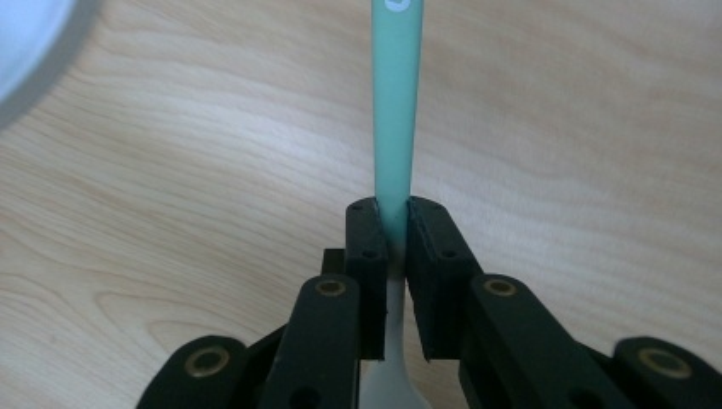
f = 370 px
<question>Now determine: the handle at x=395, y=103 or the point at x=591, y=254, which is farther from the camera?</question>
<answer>I think the point at x=591, y=254.</answer>
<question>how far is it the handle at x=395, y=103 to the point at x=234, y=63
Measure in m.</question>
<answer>It comes to 0.12 m.</answer>
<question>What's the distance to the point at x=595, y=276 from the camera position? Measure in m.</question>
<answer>The depth is 0.15 m.</answer>
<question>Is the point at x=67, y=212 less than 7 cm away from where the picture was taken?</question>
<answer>Nope.</answer>
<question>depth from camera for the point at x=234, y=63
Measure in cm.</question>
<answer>Approximately 17 cm.</answer>
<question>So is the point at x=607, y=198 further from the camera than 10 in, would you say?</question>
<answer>Nope.</answer>
